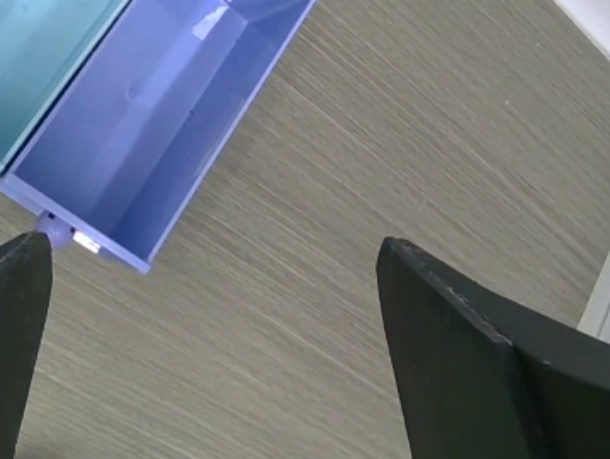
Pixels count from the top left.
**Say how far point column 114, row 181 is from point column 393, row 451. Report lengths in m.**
about 0.257 m

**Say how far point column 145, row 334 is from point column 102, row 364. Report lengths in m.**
about 0.028 m

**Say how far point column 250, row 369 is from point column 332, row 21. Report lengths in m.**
about 0.224 m

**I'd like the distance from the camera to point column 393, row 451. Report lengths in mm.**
about 459 mm

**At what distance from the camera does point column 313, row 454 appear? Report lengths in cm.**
about 42.8 cm

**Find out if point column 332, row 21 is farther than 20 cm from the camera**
yes

